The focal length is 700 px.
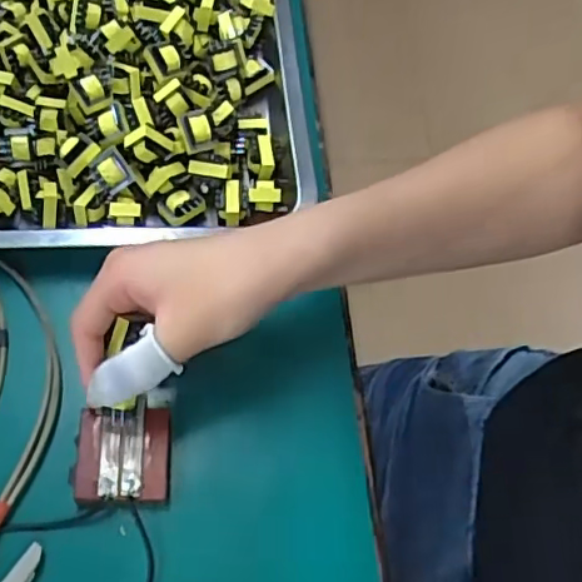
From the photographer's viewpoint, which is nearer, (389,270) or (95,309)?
(95,309)

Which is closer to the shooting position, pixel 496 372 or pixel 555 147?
pixel 555 147

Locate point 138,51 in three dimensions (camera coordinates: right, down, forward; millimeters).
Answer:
(-102, -161, 450)

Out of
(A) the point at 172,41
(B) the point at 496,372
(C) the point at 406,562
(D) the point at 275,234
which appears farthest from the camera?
(B) the point at 496,372

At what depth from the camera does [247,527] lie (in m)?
0.375

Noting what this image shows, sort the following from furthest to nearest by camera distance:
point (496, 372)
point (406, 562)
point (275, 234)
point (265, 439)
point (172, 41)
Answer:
point (496, 372), point (406, 562), point (172, 41), point (265, 439), point (275, 234)

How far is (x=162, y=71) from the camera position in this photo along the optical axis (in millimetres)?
436

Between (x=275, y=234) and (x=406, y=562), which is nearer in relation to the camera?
(x=275, y=234)

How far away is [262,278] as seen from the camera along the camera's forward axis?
34.1 cm

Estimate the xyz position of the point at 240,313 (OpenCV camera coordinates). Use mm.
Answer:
(-26, 11, 343)

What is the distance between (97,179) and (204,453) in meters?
0.172

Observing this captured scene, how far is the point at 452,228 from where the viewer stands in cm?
39.8

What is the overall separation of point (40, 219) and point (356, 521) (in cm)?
24.8

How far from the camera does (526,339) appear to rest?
0.564m

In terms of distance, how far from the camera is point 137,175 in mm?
421

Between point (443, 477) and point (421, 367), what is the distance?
117mm

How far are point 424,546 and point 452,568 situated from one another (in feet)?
0.081

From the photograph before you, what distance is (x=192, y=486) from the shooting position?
0.376 meters

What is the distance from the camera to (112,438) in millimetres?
364

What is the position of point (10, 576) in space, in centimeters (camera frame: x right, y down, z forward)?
(-13.9, 14.1, 33.4)

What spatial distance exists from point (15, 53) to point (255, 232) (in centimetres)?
22.3

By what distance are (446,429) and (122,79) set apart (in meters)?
0.324

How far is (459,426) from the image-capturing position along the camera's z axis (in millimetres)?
509
